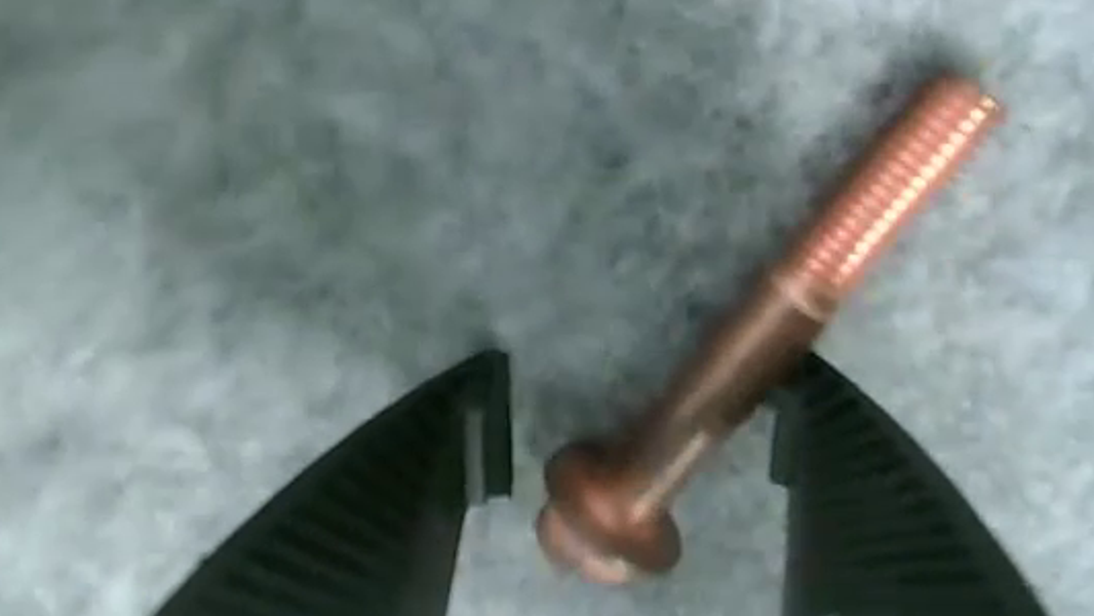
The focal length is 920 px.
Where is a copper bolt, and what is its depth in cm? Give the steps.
Pixel: (785, 315)
Opposite edges: (572, 568), (926, 86)
Apparent size = √((926 - 572)² + (568 - 86)²) = 598 px
Physical size ≈ 7.5 cm
Distance from the camera = focal length · physical size / apparent size = 920 · 7.5 / 598 = 11.5 cm
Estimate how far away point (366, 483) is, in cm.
9.9
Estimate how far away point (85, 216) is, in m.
0.108
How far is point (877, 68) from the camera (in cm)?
10.4
